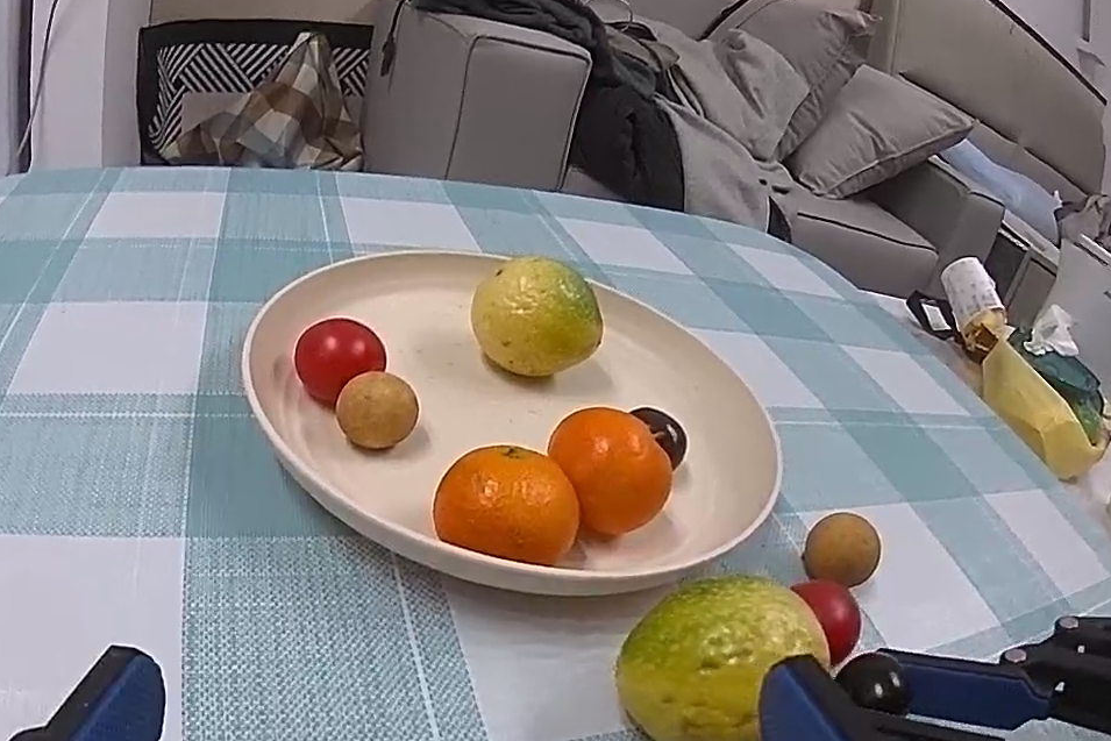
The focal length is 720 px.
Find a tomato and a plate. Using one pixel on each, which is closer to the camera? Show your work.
Tomato: pixel (334, 349), depth ≈ 24.1 cm
Plate: pixel (411, 297), depth ≈ 31.8 cm
Comparison: 24.1 < 31.8
Closer: tomato
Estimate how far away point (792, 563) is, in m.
0.239
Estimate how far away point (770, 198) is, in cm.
114.2
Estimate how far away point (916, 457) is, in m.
0.322
